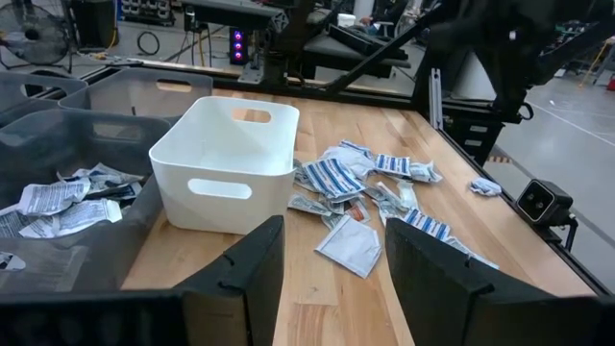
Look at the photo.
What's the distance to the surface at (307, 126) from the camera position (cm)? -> 62.7 centimetres
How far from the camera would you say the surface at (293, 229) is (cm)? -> 35.8 centimetres
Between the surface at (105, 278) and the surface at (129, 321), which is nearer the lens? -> the surface at (129, 321)
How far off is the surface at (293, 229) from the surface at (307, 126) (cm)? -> 31.4 centimetres
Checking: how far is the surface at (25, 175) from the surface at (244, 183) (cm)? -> 24.0 centimetres
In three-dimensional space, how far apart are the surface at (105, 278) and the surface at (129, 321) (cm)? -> 25.9 centimetres
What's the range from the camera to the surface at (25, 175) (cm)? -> 32.3 centimetres
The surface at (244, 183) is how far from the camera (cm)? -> 28.8 centimetres
